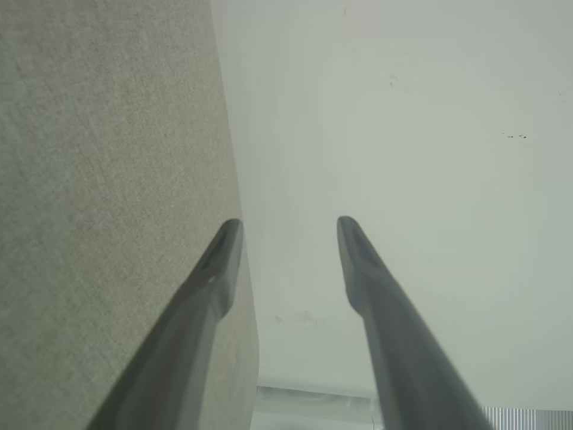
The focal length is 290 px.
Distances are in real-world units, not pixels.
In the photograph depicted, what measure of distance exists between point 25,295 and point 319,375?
45.25 inches

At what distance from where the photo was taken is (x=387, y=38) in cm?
46.7

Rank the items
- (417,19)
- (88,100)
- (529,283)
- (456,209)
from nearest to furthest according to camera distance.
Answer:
1. (88,100)
2. (417,19)
3. (456,209)
4. (529,283)

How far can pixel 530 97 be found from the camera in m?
0.488

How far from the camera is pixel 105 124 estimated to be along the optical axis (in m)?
0.155

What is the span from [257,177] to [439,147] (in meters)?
0.380

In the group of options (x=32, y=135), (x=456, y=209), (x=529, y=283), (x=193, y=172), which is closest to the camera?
(x=32, y=135)

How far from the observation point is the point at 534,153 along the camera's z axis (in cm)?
54.4

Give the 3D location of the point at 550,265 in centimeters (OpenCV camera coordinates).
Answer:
(67.2, 13.0, 69.3)

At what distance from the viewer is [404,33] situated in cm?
45.9

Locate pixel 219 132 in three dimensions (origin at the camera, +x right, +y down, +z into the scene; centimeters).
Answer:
(-7.3, -9.0, 32.3)

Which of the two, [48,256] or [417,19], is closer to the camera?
[48,256]

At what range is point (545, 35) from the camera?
430 mm

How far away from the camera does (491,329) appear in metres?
0.856

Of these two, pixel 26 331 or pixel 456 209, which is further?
pixel 456 209

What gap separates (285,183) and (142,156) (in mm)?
473

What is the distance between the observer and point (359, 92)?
1.708ft

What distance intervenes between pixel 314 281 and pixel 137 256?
26.45 inches

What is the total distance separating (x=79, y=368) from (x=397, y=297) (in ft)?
0.542

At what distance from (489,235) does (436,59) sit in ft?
1.416

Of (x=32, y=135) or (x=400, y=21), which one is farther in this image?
(x=400, y=21)

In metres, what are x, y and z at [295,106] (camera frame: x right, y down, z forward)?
(0.017, -0.206, 0.550)

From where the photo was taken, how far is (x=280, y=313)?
913mm
